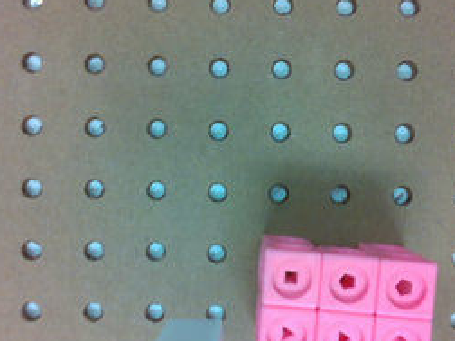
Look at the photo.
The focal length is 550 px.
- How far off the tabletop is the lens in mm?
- 222 millimeters
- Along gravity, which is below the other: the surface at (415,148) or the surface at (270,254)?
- the surface at (415,148)
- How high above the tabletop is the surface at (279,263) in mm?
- 38 millimeters
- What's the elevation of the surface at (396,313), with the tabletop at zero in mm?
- 39 millimeters
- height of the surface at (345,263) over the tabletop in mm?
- 38 millimeters
